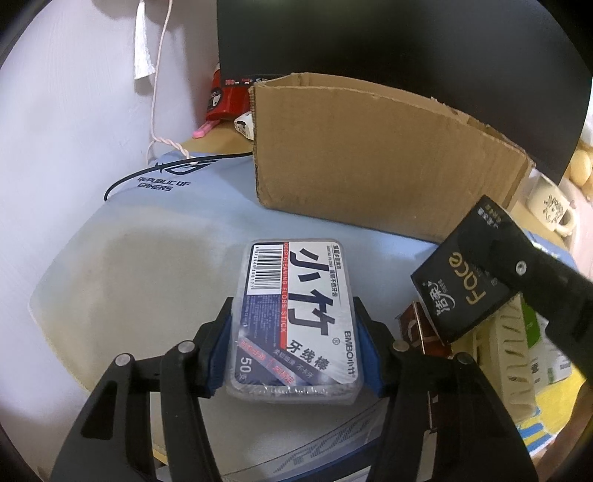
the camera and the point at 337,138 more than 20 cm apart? No
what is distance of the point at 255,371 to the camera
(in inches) 3.0 in
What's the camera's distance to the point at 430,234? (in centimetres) 16.7 cm
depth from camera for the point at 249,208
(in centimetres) 19.8 cm
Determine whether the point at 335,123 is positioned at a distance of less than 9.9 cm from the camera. No
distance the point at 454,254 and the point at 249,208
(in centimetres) 16.3 cm
